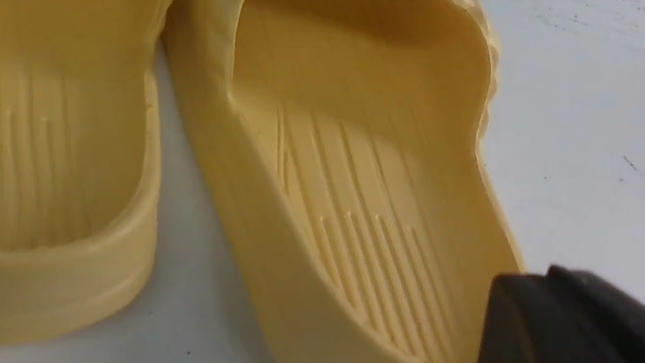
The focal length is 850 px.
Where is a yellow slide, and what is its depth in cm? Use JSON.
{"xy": [358, 154], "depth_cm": 26.6}
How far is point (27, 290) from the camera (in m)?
0.183
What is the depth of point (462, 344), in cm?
22.6
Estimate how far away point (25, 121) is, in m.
0.233
